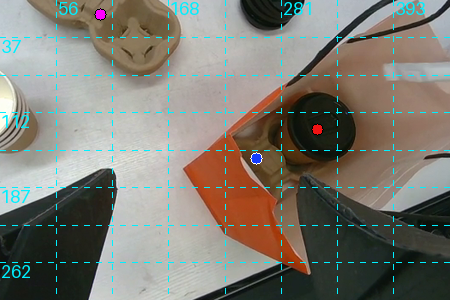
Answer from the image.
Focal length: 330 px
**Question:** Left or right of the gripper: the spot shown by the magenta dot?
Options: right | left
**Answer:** left

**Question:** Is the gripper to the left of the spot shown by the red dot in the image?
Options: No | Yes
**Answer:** Yes

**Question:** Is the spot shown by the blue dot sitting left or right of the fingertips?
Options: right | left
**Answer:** right

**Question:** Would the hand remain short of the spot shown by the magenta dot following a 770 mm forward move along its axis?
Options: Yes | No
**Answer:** No

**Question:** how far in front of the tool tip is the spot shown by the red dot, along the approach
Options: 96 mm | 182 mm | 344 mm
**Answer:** 182 mm

